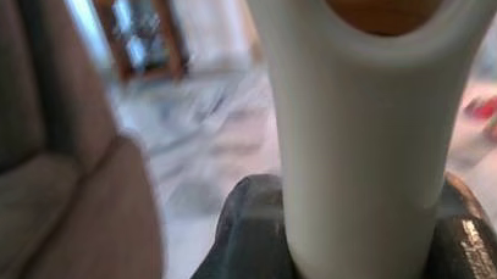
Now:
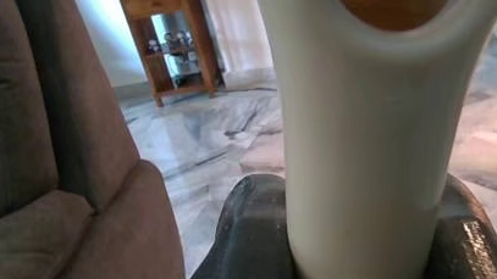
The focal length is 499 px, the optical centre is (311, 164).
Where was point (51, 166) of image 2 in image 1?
[40, 130]
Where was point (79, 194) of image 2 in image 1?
[68, 158]
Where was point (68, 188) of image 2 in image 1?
[57, 151]
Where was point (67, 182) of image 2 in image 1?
[56, 146]
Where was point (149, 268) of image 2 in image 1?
[134, 233]
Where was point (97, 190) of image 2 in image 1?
[84, 155]
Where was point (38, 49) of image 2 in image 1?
[26, 16]
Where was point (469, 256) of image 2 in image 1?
on the gripper
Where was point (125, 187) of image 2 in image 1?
[110, 154]
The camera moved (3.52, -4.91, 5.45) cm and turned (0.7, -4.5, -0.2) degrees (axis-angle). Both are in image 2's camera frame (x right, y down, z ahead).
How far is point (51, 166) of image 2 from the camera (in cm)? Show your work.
In image 1: (40, 130)
Lens distortion: small
With the camera's turn undone = (40, 130) rotated by (-0.7, 4.5, 0.2) degrees = (89, 136)
Disparity in x = 89 - 51 = 38 px
Pixels from centre = 89 - 311 = -222 px
Depth = (focal length * move right - pixels from centre * move ahead) / disparity = (499 * 3.52 - (-222) * 5.45) / 38 = (1756.48 - (-1209.9)) / 38 = 2966.38 / 38 = 78.1 cm
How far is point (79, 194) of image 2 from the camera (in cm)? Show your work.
In image 1: (68, 158)
Lens distortion: small
With the camera's turn undone = (68, 158) rotated by (-0.7, 4.5, 0.2) degrees = (115, 163)
Disparity in x = 115 - 79 = 36 px
Pixels from centre = 115 - 311 = -196 px
Depth = (focal length * move right - pixels from centre * move ahead) / disparity = (499 * 3.52 - (-196) * 5.45) / 36 = (1756.48 - (-1068.2)) / 36 = 2824.68 / 36 = 78.5 cm
